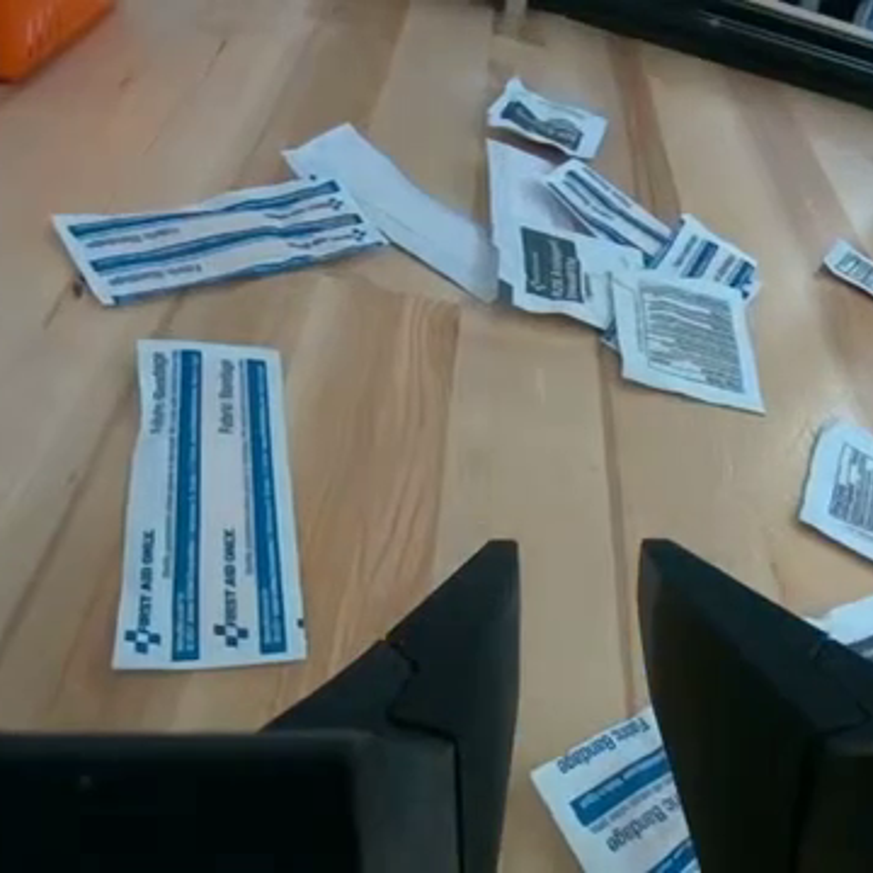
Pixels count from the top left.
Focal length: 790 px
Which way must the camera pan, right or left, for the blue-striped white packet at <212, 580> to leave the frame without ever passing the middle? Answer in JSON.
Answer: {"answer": "right"}
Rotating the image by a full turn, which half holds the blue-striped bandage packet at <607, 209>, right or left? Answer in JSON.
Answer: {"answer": "right"}
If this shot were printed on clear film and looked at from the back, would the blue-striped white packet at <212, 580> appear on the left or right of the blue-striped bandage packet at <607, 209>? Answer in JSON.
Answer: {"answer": "right"}
